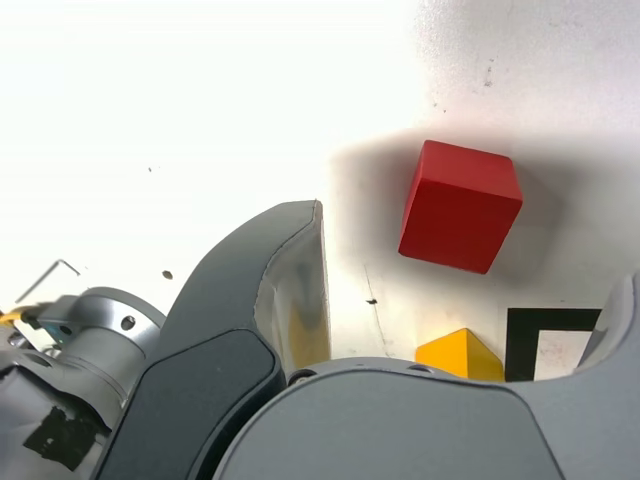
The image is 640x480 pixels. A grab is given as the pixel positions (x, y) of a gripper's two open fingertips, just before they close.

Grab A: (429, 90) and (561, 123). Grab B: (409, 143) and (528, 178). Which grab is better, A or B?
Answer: B

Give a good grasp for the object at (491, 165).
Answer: [[385, 175], [525, 211]]

